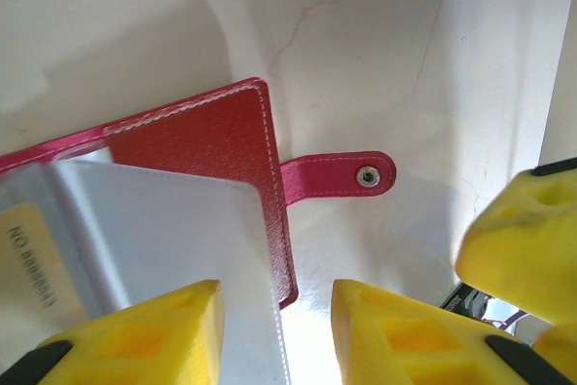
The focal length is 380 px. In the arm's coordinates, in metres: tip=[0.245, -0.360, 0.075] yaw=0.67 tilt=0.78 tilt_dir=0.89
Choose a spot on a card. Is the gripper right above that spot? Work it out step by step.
Card: pixel (8, 250)
Going straight down, the gripper lands at: (171, 230)
Gap right in the image ≈ -0.045 m
Gap up in the image ≈ 0.013 m (measured parallel to the ground, though from here the point appears below the landing spot)
Image right, in the arm's axes = (cos(yaw), sin(yaw)) = (cos(0.67), sin(0.67)) = (0.784, 0.621)
Image up, in the arm's axes = (-sin(yaw), cos(yaw)) = (-0.621, 0.784)
Move = gap right × image right + gap up × image up = -0.045 × (0.784, 0.621) + 0.013 × (-0.621, 0.784) = (-0.043, -0.018) m
Goal = tip + move = (0.245, -0.360) + (-0.043, -0.018) = (0.202, -0.378) m
Length of the move = √((-0.043)² + (-0.018)²) = 0.047 m
Lined up (within 0.02 m)? 0.047 ≥ 0.02, so no
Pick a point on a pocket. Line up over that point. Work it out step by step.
Pocket: pixel (174, 235)
Going straight down, the gripper lands at: (171, 230)
Gap right in the image ≈ 0.002 m
Gap up in the image ≈ -0.003 m
Image right, in the arm's axes = (cos(yaw), sin(yaw)) = (cos(0.67), sin(0.67)) = (0.784, 0.621)
Image up, in the arm's axes = (-sin(yaw), cos(yaw)) = (-0.621, 0.784)
Move = gap right × image right + gap up × image up = 0.002 × (0.784, 0.621) + (-0.003) × (-0.621, 0.784) = (0.003, -0.001) m
Goal = tip + move = (0.245, -0.360) + (0.003, -0.001) = (0.248, -0.361) m
Length of the move = √(0.003² + (-0.001)²) = 0.003 m
Already lined up (within 0.02 m)? 0.003 < 0.02, so yes
